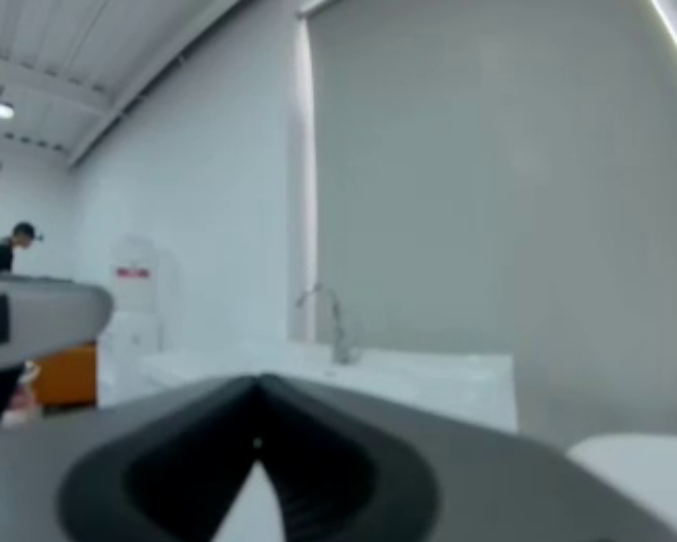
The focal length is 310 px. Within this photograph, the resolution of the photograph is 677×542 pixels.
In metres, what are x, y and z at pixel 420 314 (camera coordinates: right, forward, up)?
(0.288, 1.130, -0.154)

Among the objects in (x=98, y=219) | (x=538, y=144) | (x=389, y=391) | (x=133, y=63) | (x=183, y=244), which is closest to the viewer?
(x=389, y=391)

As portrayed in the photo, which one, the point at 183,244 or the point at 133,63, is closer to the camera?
the point at 183,244

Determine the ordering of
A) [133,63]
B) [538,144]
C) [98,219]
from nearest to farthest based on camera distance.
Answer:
[538,144], [133,63], [98,219]

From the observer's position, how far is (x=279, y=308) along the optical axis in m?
1.225

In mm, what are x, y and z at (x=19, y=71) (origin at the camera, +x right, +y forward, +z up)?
(-2654, 1441, 1677)

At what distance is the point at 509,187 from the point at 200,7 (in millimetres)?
2141

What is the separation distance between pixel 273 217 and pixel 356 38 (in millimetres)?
955

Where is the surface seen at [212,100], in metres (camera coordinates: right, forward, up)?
(-0.704, 1.553, 0.998)

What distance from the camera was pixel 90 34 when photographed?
1.454 m

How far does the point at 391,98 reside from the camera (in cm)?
119.2

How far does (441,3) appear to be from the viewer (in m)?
1.063

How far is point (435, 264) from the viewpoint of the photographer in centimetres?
111.1

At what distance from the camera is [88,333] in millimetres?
107

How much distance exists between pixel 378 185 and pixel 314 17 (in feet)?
3.536

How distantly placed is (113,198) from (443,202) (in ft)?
8.865

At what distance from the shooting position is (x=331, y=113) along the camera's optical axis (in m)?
1.339

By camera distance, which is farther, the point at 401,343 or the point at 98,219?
the point at 98,219

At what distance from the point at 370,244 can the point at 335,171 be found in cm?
36.2

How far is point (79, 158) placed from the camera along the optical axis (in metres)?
3.270

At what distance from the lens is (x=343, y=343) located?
1026mm

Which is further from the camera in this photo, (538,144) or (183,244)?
(183,244)

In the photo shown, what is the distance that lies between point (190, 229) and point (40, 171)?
3746 millimetres
